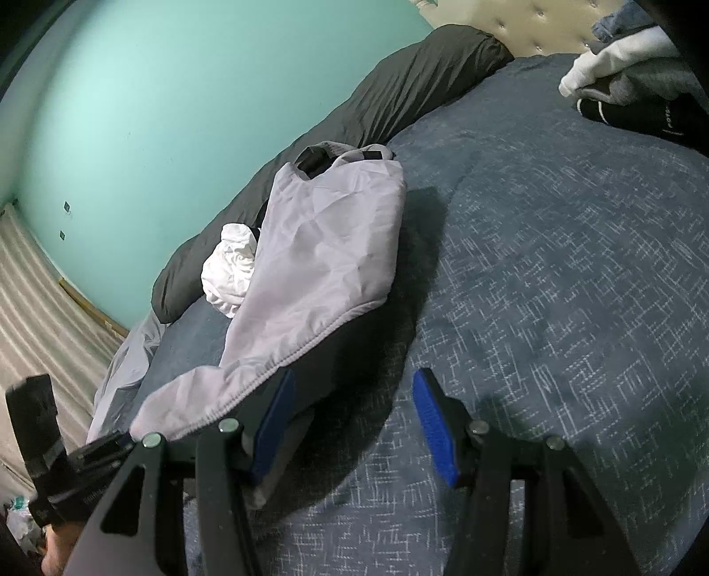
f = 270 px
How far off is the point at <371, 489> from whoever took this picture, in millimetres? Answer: 144 mm.
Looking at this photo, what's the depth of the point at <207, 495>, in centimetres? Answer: It's about 4.9 cm away.
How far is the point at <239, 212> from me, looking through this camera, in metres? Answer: Its depth is about 0.822 m.
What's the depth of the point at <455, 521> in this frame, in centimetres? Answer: Around 9.9 cm.
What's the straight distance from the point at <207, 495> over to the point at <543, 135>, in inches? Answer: Around 16.0 in, point to point.
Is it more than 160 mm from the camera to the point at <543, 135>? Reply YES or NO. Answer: YES
